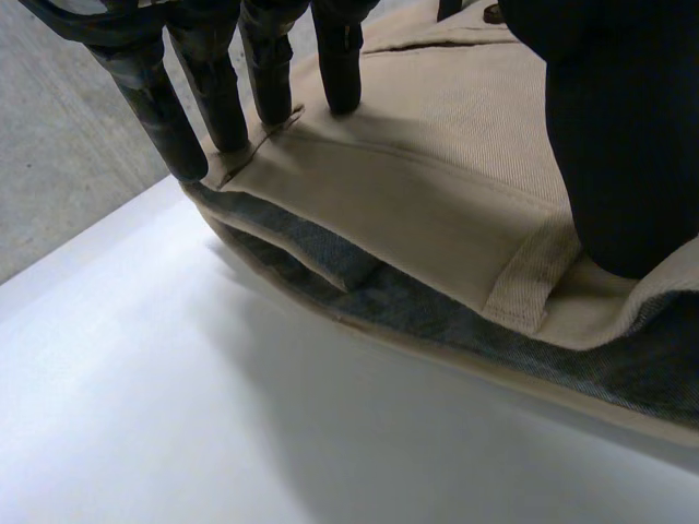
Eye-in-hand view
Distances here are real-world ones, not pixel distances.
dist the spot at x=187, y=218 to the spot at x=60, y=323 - 14.8 centimeters.
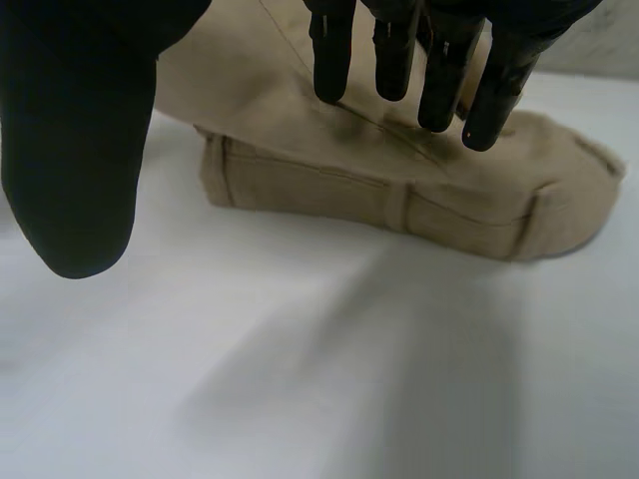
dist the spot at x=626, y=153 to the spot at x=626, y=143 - 2.0 centimeters.
